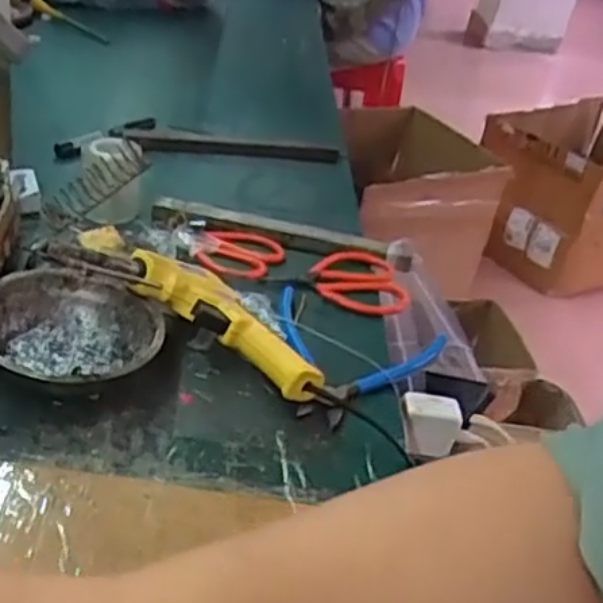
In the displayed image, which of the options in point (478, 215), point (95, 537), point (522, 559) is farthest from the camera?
point (478, 215)

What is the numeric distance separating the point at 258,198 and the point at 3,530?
484mm

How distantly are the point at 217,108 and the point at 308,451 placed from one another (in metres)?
0.60

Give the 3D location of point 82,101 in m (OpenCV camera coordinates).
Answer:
(-0.304, -0.277, 1.091)

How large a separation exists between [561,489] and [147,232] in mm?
438

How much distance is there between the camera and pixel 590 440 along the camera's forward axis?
0.36 metres

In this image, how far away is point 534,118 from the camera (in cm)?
229.3

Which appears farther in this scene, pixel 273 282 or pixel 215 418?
pixel 273 282

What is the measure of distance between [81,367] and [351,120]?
150.9 cm

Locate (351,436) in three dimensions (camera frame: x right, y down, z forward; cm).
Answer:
(3.1, 8.9, 52.6)

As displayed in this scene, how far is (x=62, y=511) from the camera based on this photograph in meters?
0.43

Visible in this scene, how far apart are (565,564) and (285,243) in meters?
0.43

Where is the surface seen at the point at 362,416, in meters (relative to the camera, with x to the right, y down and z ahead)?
(0.039, 0.077, 0.537)

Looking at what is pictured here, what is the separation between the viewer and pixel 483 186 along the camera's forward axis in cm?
186.3

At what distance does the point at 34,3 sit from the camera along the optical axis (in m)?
1.15

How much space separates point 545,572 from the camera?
1.110 feet

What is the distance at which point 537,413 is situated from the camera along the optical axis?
1.09 metres

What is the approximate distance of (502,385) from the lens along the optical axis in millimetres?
1294

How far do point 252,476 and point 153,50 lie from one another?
0.74 m

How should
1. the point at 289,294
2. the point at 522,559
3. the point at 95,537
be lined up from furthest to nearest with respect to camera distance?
the point at 289,294 > the point at 95,537 > the point at 522,559

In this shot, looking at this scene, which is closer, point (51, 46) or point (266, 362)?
point (266, 362)

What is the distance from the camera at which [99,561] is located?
409 mm

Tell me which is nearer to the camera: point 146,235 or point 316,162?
point 146,235
